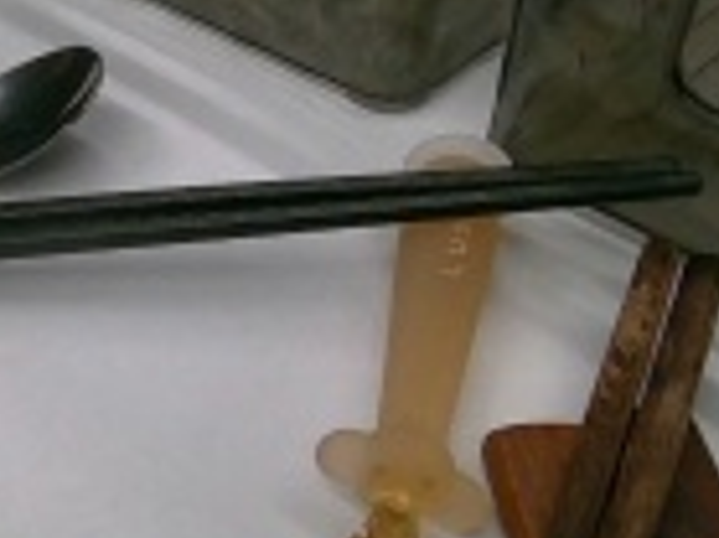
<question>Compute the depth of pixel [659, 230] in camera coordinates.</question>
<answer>22.8 centimeters</answer>
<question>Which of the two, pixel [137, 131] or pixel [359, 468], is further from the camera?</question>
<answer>pixel [137, 131]</answer>
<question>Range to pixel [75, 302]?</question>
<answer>21.2 centimeters</answer>
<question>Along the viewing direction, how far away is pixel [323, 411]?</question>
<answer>19.6 centimeters</answer>
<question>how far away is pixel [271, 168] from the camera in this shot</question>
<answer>24.5 centimeters</answer>
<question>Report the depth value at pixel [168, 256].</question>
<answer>22.2 centimeters</answer>
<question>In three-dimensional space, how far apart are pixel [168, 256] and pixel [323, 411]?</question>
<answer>4.9 centimeters</answer>
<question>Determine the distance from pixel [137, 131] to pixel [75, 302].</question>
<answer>5.5 centimeters</answer>
